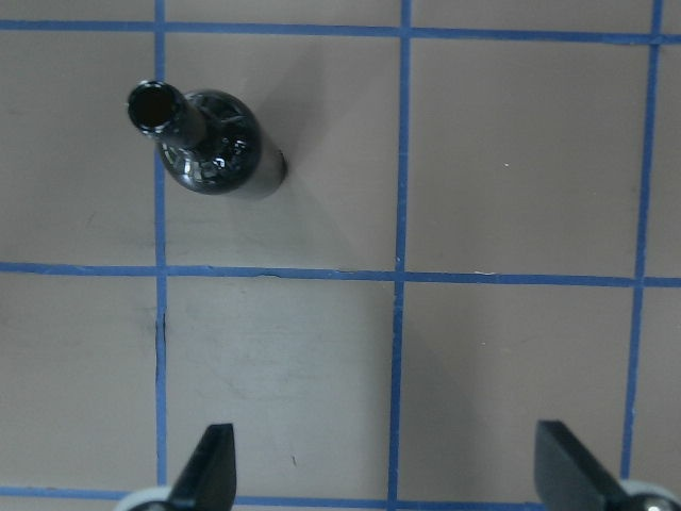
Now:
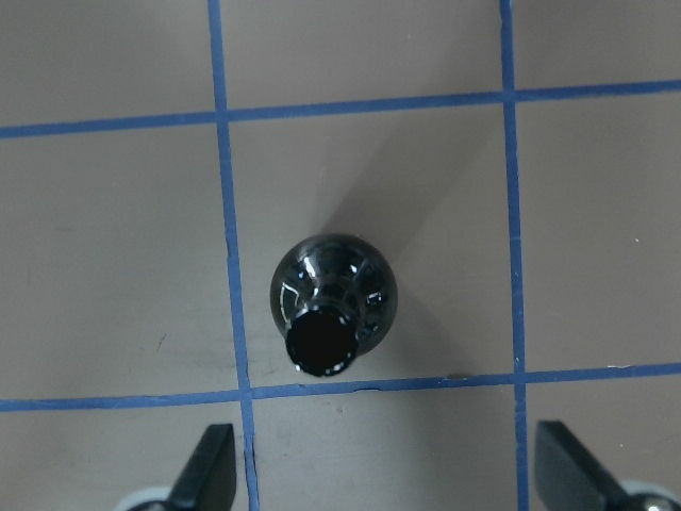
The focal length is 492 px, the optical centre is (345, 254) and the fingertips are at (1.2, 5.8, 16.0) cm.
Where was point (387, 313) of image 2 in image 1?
[250, 159]
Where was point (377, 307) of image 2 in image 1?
[240, 153]
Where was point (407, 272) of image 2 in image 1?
[309, 174]
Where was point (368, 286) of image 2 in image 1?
[235, 133]
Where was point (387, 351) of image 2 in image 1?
[286, 241]
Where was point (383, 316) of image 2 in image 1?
[245, 160]
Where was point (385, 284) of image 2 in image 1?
[255, 141]
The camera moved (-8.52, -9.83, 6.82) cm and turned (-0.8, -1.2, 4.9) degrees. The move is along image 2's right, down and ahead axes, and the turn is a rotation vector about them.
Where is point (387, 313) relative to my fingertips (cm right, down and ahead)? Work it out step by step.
In image 1: (250, 159)
Lens distortion: small
With the camera's turn undone = (250, 159) rotated by (0.8, 1.2, -4.9) degrees = (252, 160)
Parallax in y = 160 - 313 = -153 px
Pixels from centre = 160 - 254 = -94 px
Depth = (focal length * move down - pixels from centre * move ahead) / parallax = (492 * (-9.83) - (-94) * 6.82) / (-153) = (-4836.36 - (-641.08)) / (-153) = -4195.28 / (-153) = 27.4 cm
Right of the camera = (x - centre x) * depth / focal length = (387 - 345) * 27.4 / 492 = 2.3 cm
Down from the camera = (y - centre y) * depth / focal length = (313 - 254) * 27.4 / 492 = 3.3 cm
From the fingertips = (right, down, depth) - fingertips = (2.3, 3.3, 27.4) - (1.2, 5.8, 16.0) = (1.1, -2.5, 11.4) cm
Would closing now pinch that exact spot? no
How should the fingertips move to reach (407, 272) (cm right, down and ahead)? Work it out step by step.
In image 1: (309, 174)
Lens distortion: small
With the camera's turn undone = (309, 174) rotated by (0.8, 1.2, -4.9) degrees = (312, 170)
Parallax in y = 170 - 272 = -102 px
Pixels from centre = 170 - 254 = -84 px
Depth = (focal length * move down - pixels from centre * move ahead) / parallax = (492 * (-9.83) - (-84) * 6.82) / (-102) = (-4836.36 - (-572.88)) / (-102) = -4263.48 / (-102) = 41.8 cm
Right of the camera = (x - centre x) * depth / focal length = (407 - 345) * 41.8 / 492 = 5.3 cm
Down from the camera = (y - centre y) * depth / focal length = (272 - 254) * 41.8 / 492 = 1.5 cm
From the fingertips = (right, down, depth) - fingertips = (5.3, 1.5, 41.8) - (1.2, 5.8, 16.0) = (4.1, -4.3, 25.8) cm
Would closing now pinch that exact spot? no
